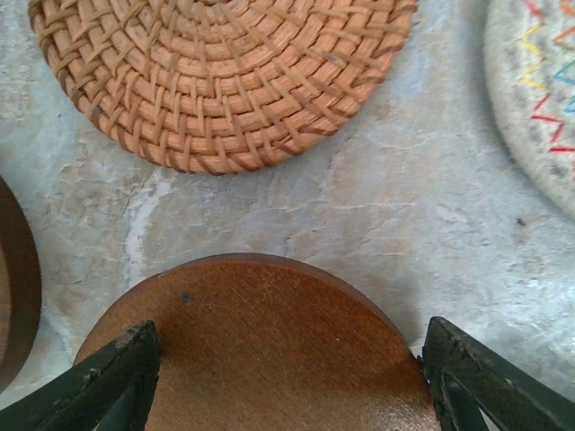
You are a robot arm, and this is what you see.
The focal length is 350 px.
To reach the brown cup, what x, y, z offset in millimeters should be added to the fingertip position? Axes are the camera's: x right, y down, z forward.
(-8, 6, -2)
